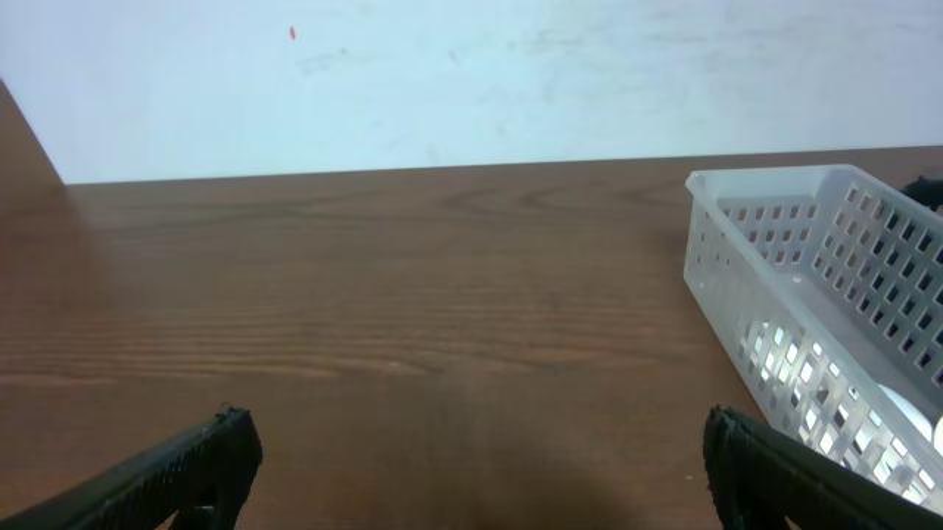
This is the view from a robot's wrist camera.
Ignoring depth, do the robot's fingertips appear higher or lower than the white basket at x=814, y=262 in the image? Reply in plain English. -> In the image, the robot's fingertips appear lower than the white basket at x=814, y=262.
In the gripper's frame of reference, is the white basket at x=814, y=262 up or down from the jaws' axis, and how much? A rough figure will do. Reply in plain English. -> The gripper should go 4 in down.
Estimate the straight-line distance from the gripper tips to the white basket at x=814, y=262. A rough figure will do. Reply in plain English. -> My estimate: 16 in.
